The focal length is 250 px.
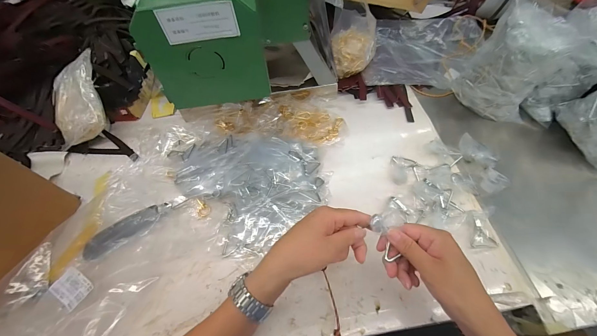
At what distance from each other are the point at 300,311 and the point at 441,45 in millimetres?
742

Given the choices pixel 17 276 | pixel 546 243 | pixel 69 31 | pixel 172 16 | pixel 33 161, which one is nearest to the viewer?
pixel 172 16

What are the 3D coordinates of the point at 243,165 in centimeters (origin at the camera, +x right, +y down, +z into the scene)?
(-10.4, -0.4, 48.2)

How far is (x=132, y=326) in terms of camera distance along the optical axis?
1.224 feet

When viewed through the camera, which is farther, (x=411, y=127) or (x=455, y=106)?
(x=455, y=106)

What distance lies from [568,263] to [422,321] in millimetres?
268

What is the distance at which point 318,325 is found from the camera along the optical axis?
37.3 cm

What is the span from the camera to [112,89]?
1.865 ft

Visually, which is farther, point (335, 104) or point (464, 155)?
point (335, 104)

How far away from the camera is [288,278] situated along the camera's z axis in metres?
0.304

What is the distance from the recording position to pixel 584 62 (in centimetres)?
47.9

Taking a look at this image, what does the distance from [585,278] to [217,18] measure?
2.132 feet

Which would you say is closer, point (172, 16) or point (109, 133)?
point (172, 16)

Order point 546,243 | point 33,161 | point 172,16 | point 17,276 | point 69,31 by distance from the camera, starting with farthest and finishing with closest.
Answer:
1. point 69,31
2. point 33,161
3. point 546,243
4. point 17,276
5. point 172,16

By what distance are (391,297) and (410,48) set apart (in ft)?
2.069

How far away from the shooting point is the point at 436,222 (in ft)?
1.430

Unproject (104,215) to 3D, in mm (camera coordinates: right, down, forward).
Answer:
(-292, 72, 382)

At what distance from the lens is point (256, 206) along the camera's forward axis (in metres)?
0.435

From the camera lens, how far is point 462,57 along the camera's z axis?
2.213ft

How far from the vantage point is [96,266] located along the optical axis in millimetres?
383

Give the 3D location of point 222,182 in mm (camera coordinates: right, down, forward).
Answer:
(-141, 26, 469)

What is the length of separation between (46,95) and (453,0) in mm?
1176

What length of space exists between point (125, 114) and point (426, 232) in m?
0.669
